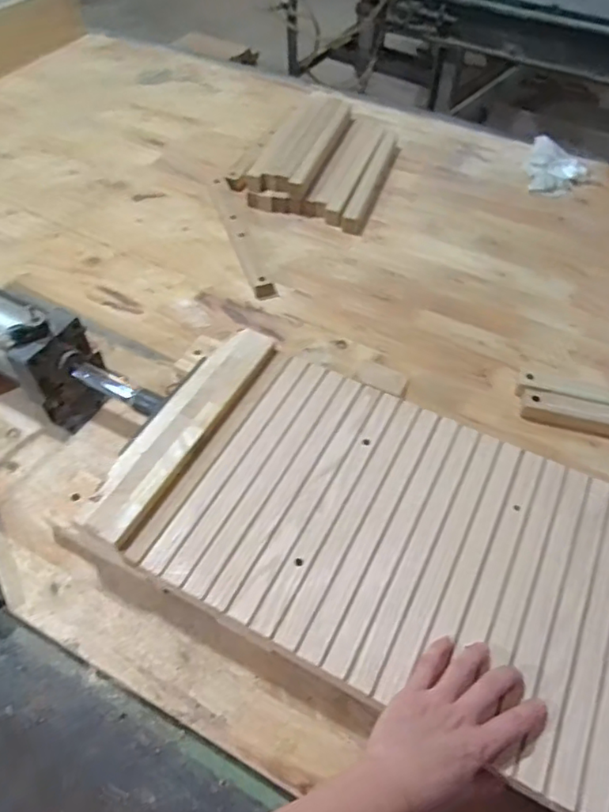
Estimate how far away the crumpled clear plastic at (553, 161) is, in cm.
112.4
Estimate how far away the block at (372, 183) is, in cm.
110.2
